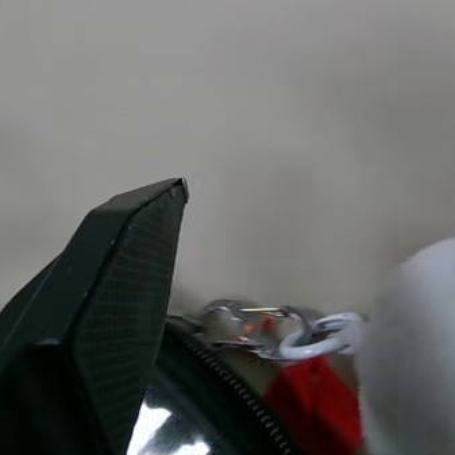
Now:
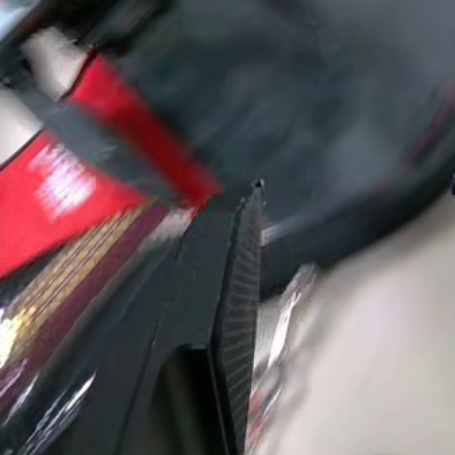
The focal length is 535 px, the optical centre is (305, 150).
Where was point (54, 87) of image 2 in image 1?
out of view
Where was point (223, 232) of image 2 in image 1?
on the gripper
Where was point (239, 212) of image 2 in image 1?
on the gripper
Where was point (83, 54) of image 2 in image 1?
out of view
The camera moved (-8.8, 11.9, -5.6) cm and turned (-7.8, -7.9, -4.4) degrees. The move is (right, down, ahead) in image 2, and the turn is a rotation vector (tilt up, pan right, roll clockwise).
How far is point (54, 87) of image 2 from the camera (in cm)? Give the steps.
Match in image 1: out of view, so can't triangulate
Depth by eye ~ 16.3 cm
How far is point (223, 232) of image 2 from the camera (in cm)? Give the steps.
Match in image 1: it moves with the camera, so can't triangulate
Depth by eye ~ 7.7 cm
